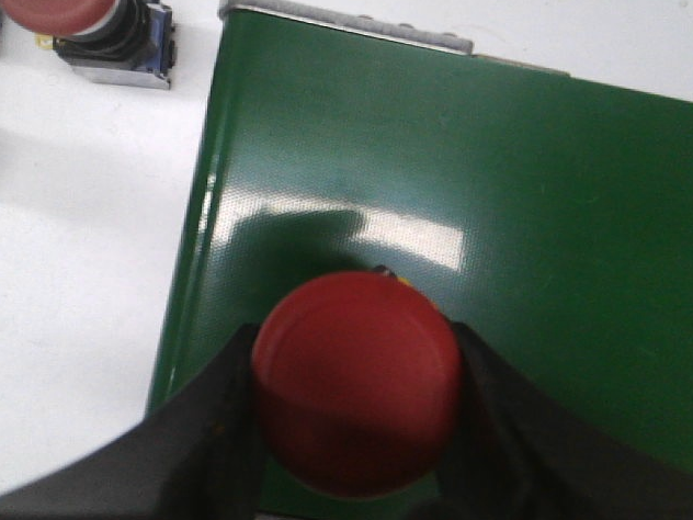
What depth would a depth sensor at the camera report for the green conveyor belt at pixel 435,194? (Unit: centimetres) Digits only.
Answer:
16.9
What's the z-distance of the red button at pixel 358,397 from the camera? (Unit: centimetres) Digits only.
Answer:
9.6
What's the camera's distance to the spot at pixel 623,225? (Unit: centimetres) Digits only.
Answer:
17.2
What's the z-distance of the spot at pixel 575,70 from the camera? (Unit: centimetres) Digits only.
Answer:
24.0
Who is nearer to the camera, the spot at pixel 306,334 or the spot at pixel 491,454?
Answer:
spot at pixel 491,454
